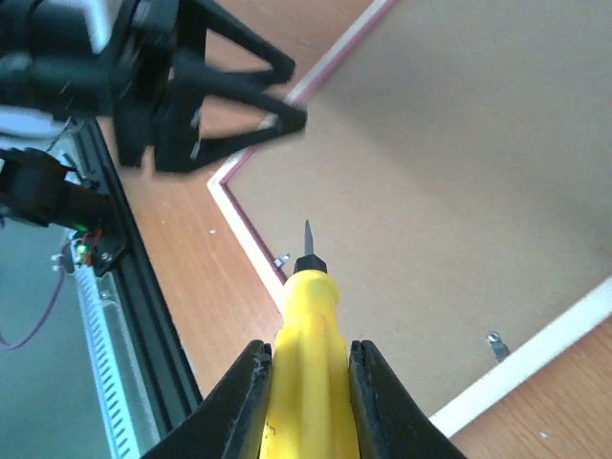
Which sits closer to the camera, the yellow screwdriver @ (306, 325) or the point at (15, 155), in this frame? It's the yellow screwdriver @ (306, 325).
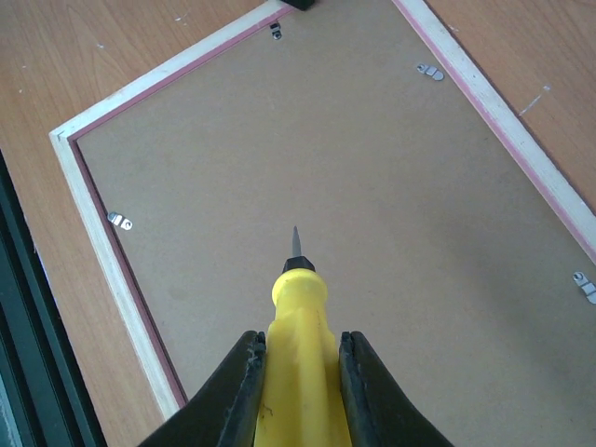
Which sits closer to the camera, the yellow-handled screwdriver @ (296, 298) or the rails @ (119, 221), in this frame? It's the yellow-handled screwdriver.
